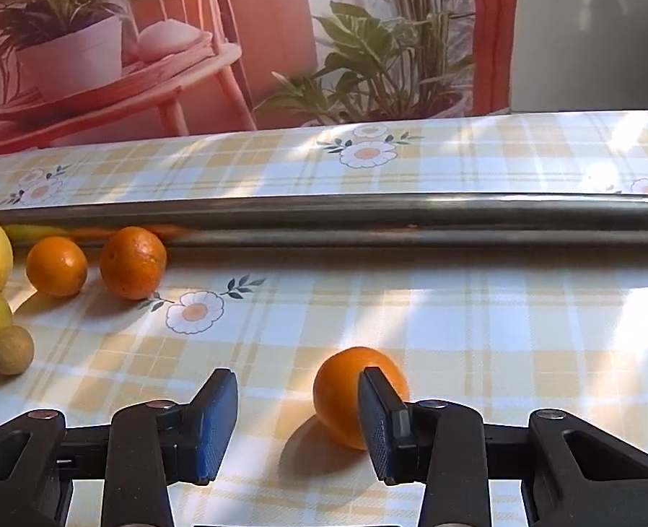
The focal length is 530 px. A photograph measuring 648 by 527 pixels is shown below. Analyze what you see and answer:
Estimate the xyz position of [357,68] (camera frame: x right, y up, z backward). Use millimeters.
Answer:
(53, 297, -789)

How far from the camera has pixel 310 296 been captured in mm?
267

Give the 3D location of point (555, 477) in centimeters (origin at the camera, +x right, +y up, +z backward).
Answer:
(3.3, -3.1, -6.8)

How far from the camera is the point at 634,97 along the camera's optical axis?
1.18 meters

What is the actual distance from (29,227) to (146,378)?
153mm

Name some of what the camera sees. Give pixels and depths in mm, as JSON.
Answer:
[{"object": "checked tablecloth", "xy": [539, 327], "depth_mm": 229}]

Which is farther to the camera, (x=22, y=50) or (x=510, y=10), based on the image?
(x=510, y=10)

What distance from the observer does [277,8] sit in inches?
27.03

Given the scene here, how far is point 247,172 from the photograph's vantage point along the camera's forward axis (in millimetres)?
368

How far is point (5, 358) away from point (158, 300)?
0.295 ft

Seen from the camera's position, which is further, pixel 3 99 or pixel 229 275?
pixel 3 99

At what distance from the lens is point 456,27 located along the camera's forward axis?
31.55 inches

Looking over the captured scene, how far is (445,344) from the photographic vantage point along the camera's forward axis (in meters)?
0.23

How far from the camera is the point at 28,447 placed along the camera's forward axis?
72 mm

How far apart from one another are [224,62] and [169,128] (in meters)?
0.12

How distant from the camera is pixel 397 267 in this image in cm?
27.3

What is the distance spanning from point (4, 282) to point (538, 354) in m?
0.30

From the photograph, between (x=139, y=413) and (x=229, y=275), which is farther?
(x=229, y=275)
